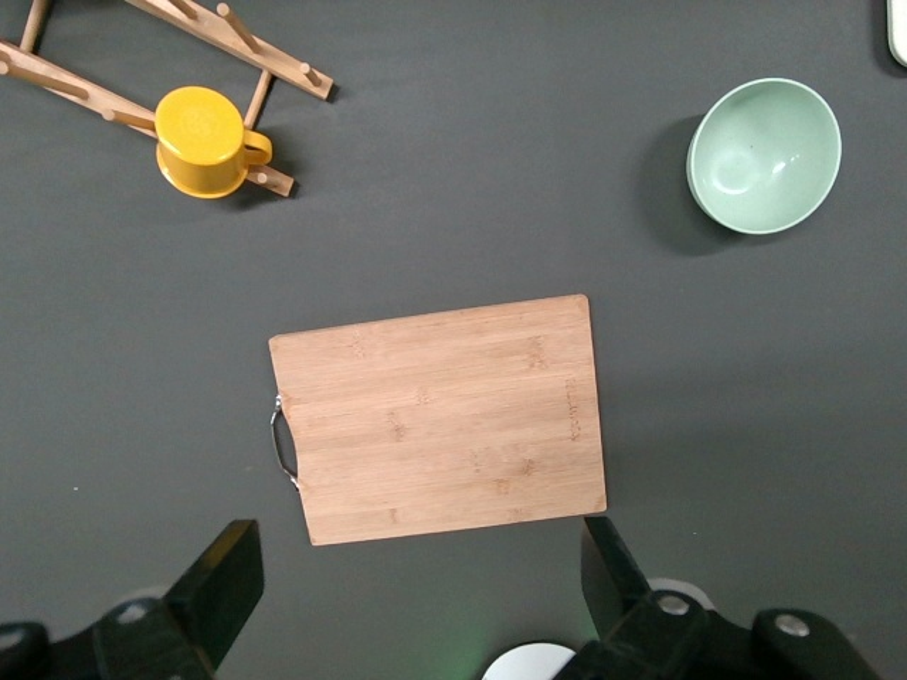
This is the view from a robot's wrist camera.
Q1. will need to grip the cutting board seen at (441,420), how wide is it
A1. I'd put it at 0.328 m.

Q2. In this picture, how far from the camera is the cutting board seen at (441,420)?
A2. The camera is 0.581 m from the cutting board seen at (441,420).

